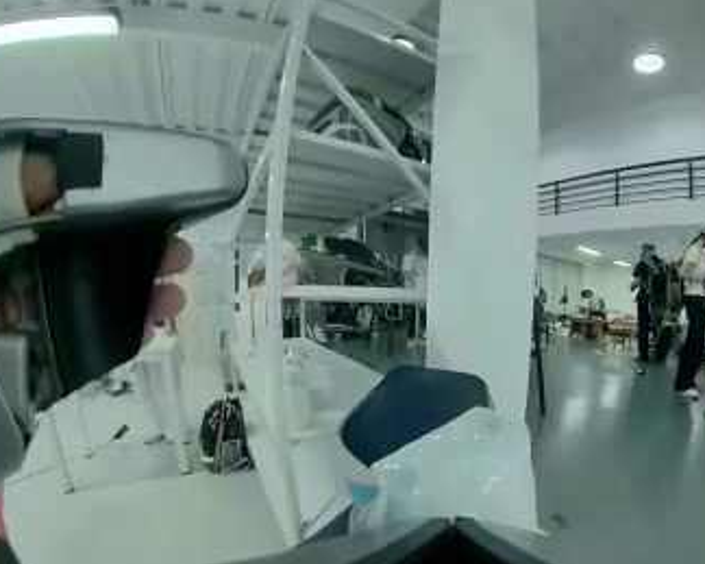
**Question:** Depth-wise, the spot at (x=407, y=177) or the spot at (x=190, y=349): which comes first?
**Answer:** the spot at (x=407, y=177)

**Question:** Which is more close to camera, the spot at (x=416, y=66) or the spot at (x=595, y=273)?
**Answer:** the spot at (x=416, y=66)

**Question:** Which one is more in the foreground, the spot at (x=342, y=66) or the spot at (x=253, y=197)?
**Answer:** the spot at (x=342, y=66)

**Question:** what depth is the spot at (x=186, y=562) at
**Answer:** 3.5 ft

